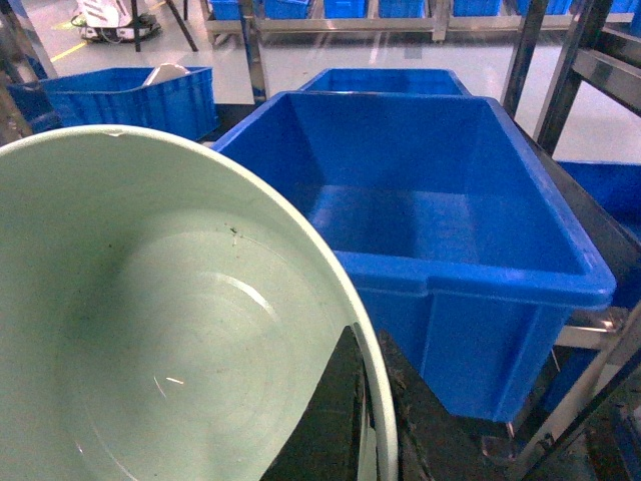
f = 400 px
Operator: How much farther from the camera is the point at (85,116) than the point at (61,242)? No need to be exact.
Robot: around 70 cm
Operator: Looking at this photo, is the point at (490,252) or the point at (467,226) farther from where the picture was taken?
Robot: the point at (467,226)
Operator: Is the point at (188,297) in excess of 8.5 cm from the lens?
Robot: yes
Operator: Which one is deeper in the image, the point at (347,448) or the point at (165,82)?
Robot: the point at (165,82)
